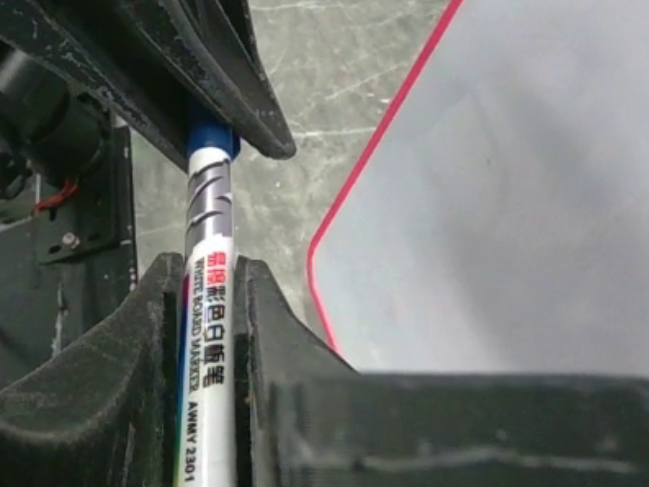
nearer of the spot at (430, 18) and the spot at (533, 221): spot at (533, 221)
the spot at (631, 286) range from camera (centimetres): 23.8
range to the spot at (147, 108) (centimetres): 16.2
